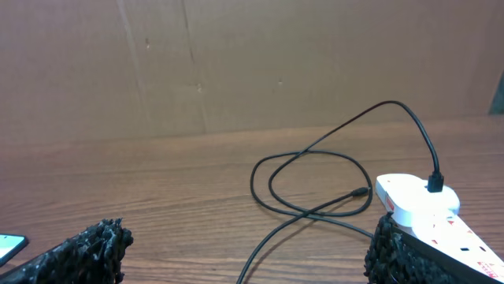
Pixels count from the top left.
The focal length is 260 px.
The gripper is lined up with the phone at (12, 243) once it moves 331 mm to the left and 205 mm down.
As far as I can tell, the phone at (12, 243) is 353 mm from the camera.
